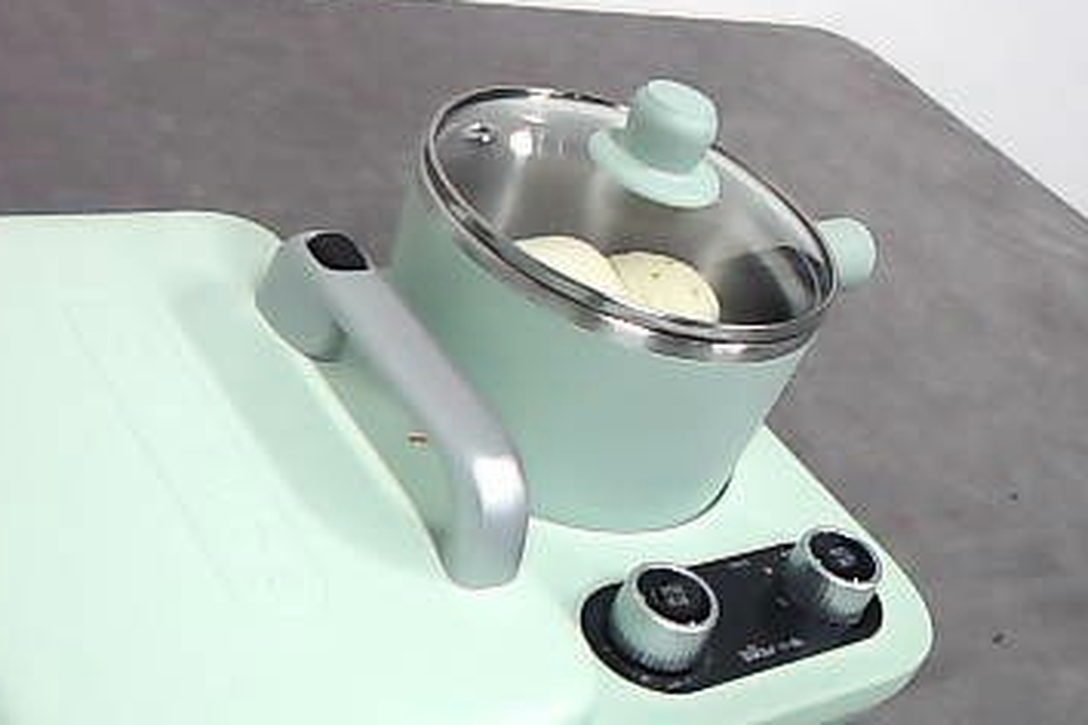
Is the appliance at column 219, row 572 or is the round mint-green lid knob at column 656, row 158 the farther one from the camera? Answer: round mint-green lid knob
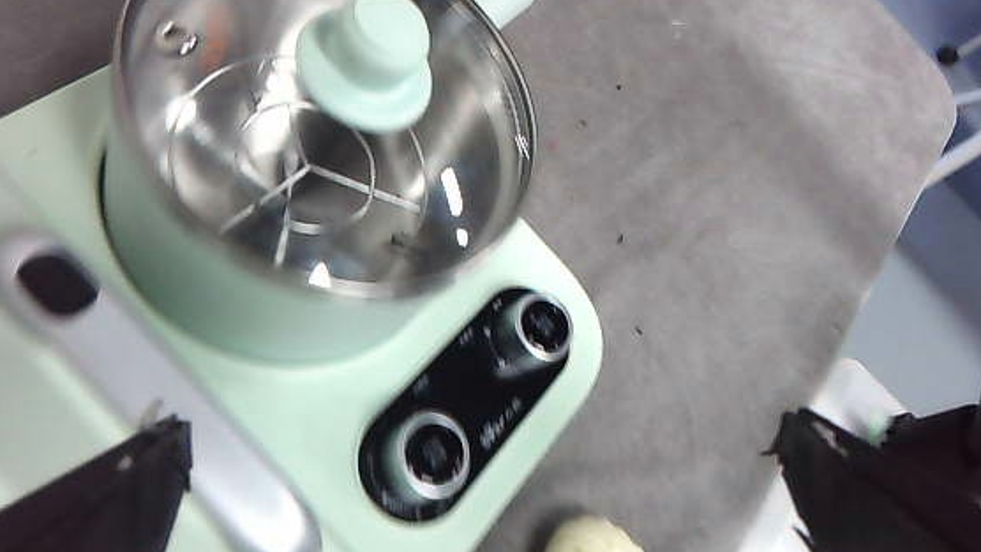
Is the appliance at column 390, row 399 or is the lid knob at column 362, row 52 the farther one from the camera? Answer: appliance
